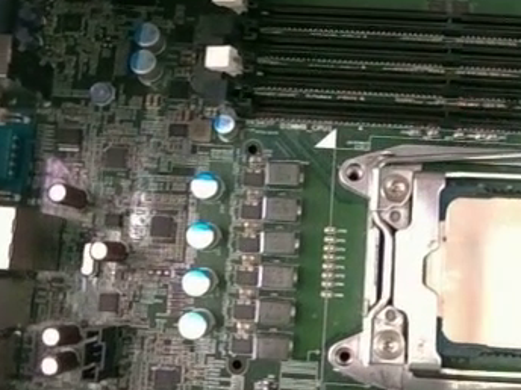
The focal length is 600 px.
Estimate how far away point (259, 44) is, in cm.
18.8
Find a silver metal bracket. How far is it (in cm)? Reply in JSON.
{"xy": [379, 271], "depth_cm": 18.1}
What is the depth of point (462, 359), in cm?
18.0
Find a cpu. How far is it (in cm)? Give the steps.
Location: (511, 268)
Edges: (500, 346), (507, 198)
Span in pixels = sqrt((507 - 500)^2 + (346 - 198)^2) = 148 px
Physical span ≈ 4.4 cm
Distance from the camera = focal length * physical span / span in pixels = 600 * 4.4 / 148 = 17.8 cm
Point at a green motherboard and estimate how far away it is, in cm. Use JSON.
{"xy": [153, 333], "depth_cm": 18.4}
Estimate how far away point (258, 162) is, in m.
0.190
